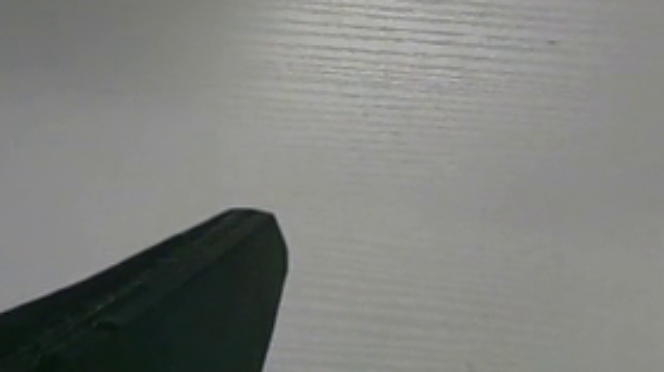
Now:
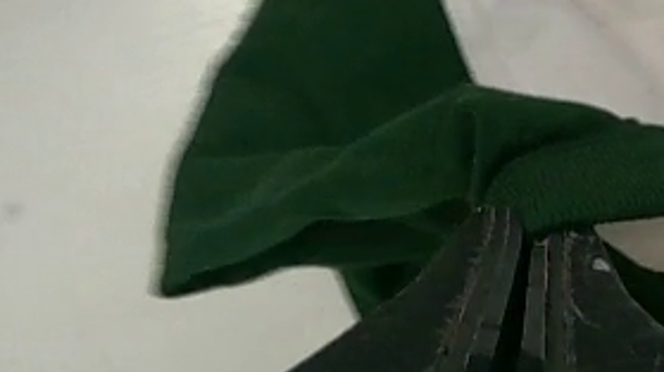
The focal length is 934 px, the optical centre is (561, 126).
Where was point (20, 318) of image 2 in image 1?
[327, 68]
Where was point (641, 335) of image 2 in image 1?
on the gripper
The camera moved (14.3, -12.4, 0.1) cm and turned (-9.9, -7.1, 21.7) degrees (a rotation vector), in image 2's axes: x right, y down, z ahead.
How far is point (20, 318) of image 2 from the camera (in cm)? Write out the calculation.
Same point in image 1: (327, 68)
Lens distortion: too large to triangulate
Depth ~ 34.0 cm
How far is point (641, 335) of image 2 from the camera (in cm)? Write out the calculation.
Same point in image 1: it moves with the camera, so can't triangulate
Depth ~ 9.2 cm
